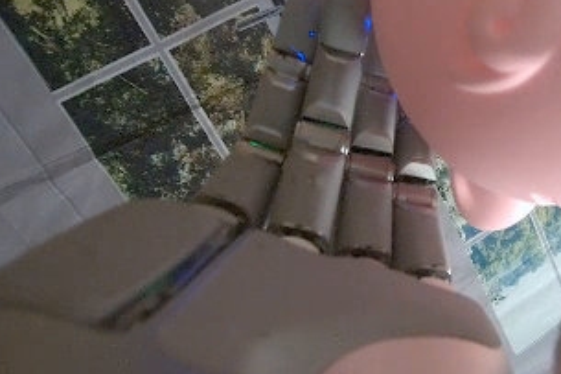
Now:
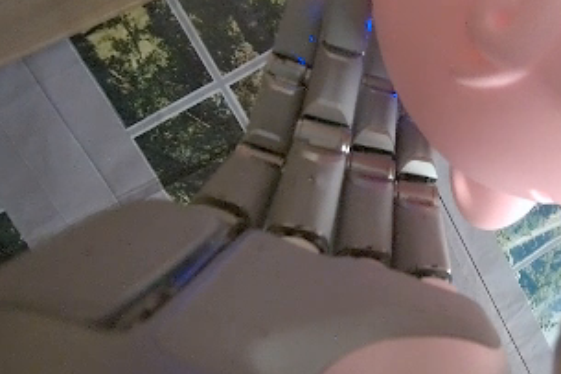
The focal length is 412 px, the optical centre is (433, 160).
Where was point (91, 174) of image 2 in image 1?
[11, 140]
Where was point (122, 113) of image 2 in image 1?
[46, 75]
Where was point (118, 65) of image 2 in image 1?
[41, 22]
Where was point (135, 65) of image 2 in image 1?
[60, 23]
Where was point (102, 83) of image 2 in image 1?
[22, 42]
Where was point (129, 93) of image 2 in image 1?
[54, 53]
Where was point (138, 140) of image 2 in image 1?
[66, 106]
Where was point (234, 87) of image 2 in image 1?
[175, 53]
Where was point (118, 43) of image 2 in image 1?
out of view
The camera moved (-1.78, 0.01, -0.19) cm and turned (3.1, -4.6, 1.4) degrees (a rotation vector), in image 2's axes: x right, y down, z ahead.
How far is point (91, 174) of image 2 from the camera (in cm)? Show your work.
Same point in image 1: (11, 140)
Lens distortion: small
With the camera's turn undone = (11, 140) rotated by (-3.1, 4.6, -1.4) degrees = (74, 172)
Parallax in x = 74 - 91 = -17 px
Pixels from centre = 74 - 433 = -359 px
Depth = (focal length · move right - pixels from centre · move ahead) / parallax = (412 · (-1.78) - (-359) · (-0.19)) / (-17) = (-733.36 - 68.21) / (-17) = -801.57 / (-17) = 47.2 cm
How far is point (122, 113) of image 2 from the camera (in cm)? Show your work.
Same point in image 1: (46, 75)
Lens distortion: small, but non-square pixels can throw off triangulation
Depth ≈ 47.7 cm
